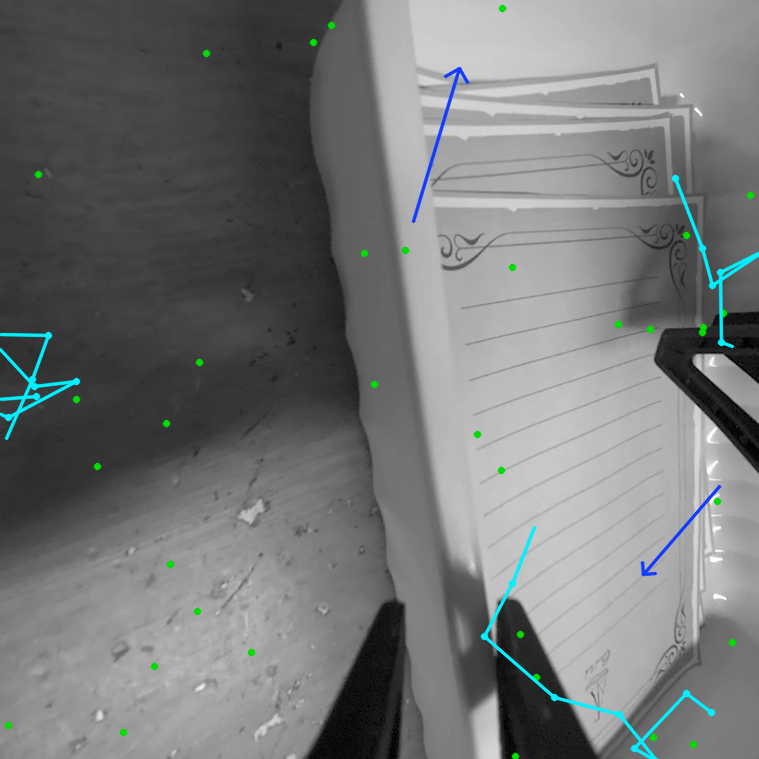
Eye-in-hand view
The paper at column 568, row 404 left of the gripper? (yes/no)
no
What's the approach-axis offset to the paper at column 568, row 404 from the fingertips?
10.0 centimeters
